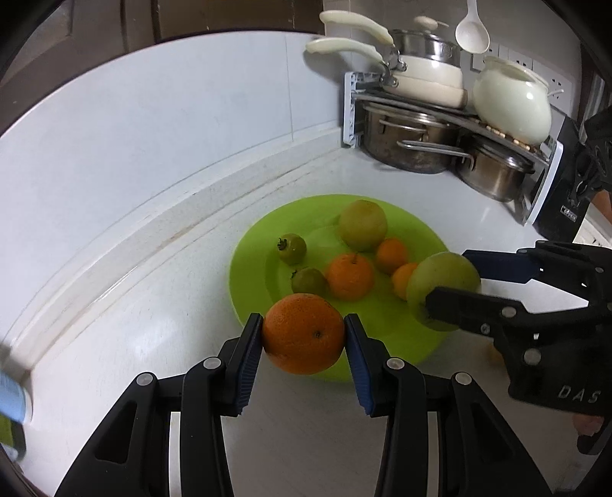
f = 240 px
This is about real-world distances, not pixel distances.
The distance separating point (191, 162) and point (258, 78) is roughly 15.3 centimetres.
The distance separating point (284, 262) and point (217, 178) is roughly 16.4 centimetres.
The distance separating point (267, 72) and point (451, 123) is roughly 30.9 centimetres.
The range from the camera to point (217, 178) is 29.0 centimetres.
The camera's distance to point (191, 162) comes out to 25.9 centimetres.
